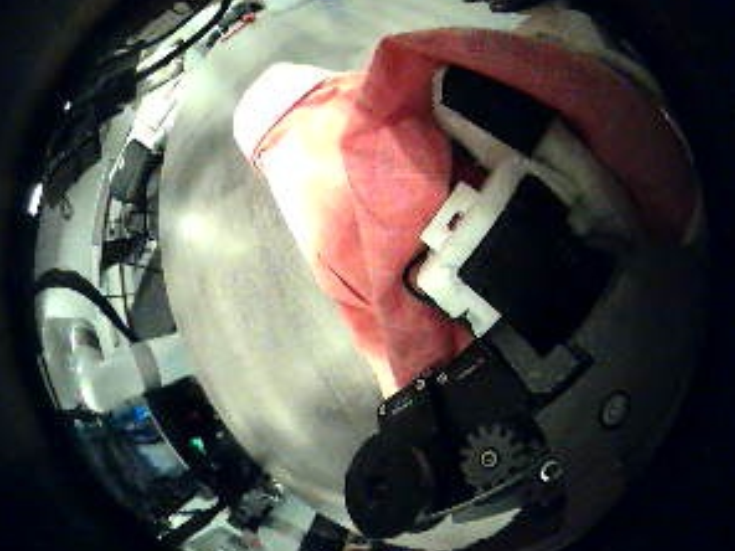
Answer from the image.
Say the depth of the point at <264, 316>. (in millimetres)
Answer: 168
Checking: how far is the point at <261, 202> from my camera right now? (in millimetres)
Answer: 166
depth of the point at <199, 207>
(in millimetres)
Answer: 188
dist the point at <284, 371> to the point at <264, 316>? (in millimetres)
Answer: 58
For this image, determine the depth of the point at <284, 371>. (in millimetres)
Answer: 167
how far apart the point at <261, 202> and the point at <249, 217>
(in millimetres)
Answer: 21
